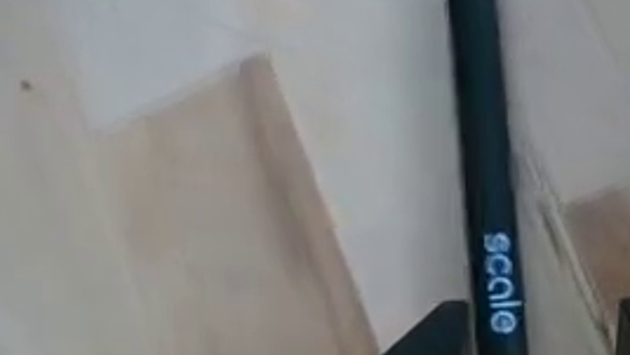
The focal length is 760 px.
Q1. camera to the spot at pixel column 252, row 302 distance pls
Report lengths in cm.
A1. 16.2 centimeters

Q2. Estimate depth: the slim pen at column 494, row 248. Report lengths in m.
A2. 0.137 meters

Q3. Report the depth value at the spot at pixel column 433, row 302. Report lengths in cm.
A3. 14.3 centimeters

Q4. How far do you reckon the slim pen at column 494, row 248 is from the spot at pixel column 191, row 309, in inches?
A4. 2.6 inches

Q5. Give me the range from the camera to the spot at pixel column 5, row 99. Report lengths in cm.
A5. 19.2 centimeters

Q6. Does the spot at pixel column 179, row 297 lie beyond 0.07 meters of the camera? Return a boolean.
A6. True

